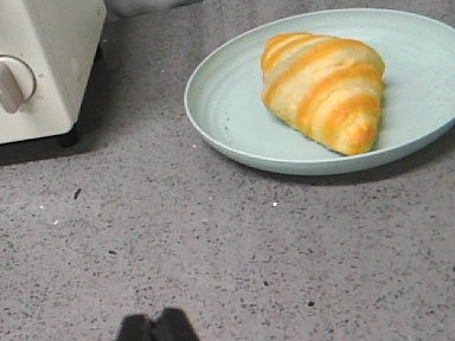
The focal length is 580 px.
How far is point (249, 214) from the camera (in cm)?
36.3
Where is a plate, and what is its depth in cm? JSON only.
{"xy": [434, 68], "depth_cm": 42.1}
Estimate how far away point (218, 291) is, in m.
0.322
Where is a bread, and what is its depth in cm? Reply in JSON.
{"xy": [321, 79], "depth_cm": 38.4}
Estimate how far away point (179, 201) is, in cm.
38.9
